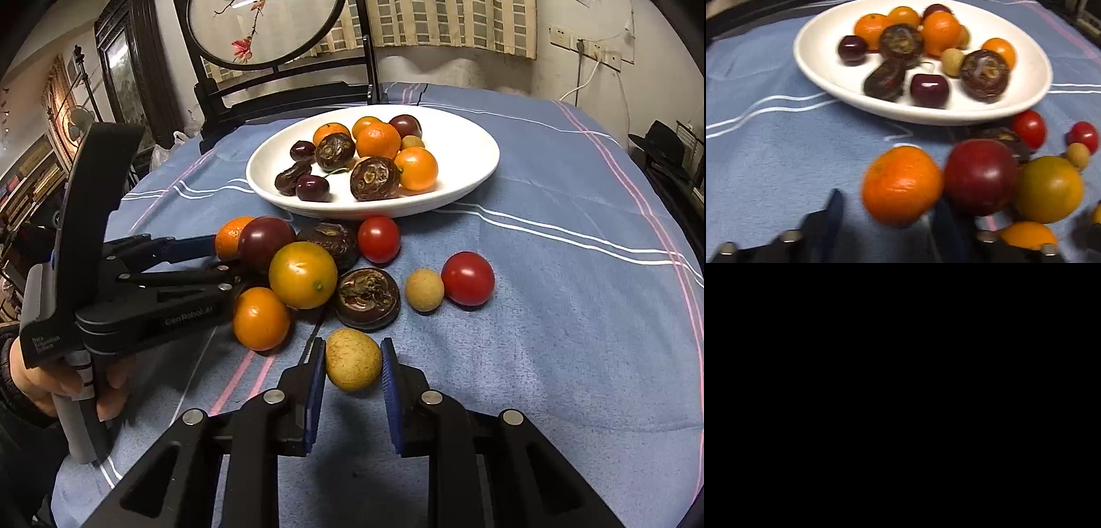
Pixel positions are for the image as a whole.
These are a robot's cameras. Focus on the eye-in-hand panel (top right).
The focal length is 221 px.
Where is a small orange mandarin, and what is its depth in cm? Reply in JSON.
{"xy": [901, 186], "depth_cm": 8.9}
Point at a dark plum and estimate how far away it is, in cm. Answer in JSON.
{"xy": [981, 176], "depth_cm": 8.3}
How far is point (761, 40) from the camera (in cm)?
26.8
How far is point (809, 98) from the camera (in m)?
0.177
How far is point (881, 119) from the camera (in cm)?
16.1
